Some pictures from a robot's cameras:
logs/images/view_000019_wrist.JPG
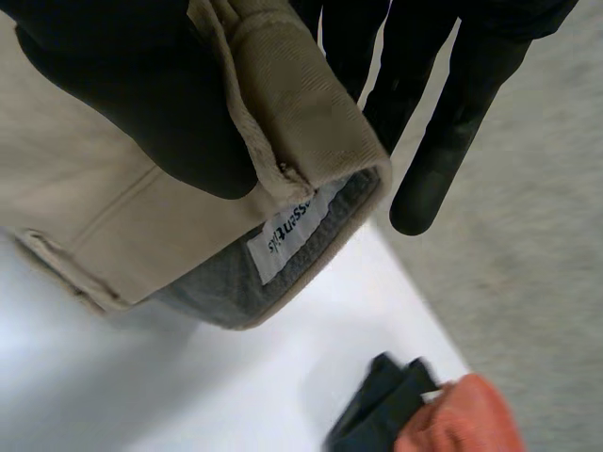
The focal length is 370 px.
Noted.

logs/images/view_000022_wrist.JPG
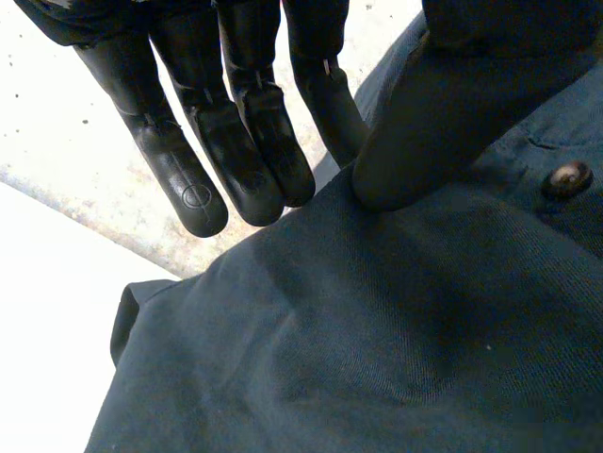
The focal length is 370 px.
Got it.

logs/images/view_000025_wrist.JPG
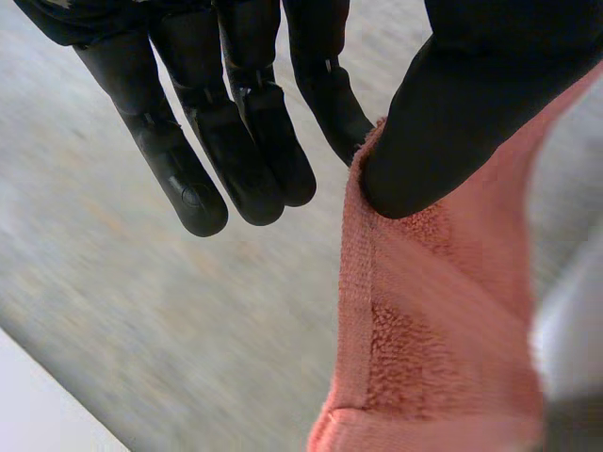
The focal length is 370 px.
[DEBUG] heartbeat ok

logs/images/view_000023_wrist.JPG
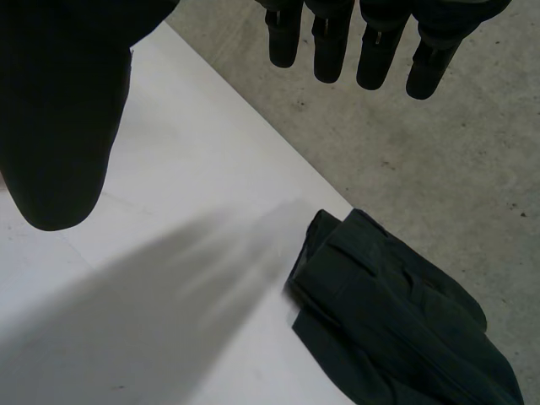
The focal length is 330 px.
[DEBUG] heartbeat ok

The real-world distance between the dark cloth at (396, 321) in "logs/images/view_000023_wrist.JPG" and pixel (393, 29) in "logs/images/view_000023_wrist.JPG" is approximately 22.5 centimeters.
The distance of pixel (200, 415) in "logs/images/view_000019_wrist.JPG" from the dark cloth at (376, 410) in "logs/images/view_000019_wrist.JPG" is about 15.8 centimeters.
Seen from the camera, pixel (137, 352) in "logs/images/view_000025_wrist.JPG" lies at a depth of 54.3 centimeters.
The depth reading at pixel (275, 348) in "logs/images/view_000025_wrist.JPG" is 53.7 centimeters.
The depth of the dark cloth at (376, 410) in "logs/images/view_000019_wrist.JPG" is 33.8 centimeters.
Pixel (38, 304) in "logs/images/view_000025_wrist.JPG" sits 55.9 centimeters from the camera.
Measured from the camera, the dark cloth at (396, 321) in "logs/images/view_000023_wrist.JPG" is 26.7 centimeters away.
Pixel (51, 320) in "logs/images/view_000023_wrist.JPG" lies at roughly 16.2 centimeters from the camera.
